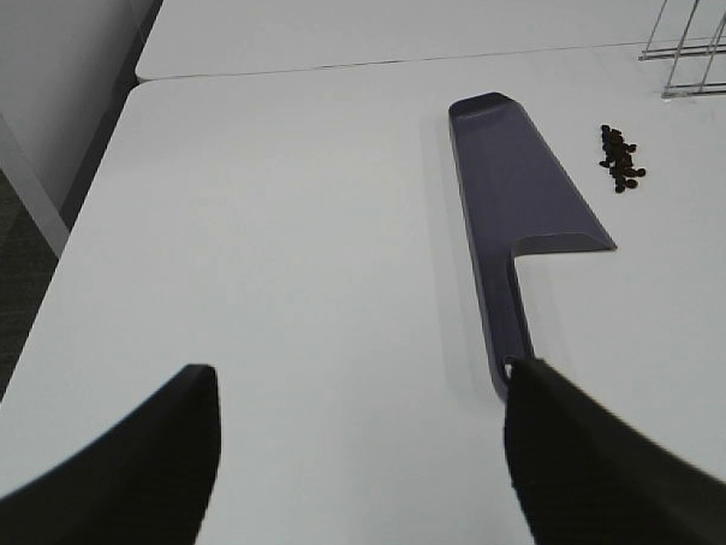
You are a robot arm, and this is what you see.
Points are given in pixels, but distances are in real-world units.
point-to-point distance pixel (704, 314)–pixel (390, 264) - 23.2cm
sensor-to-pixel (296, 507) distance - 36.0cm
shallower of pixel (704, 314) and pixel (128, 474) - pixel (128, 474)
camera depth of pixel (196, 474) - 10.6cm
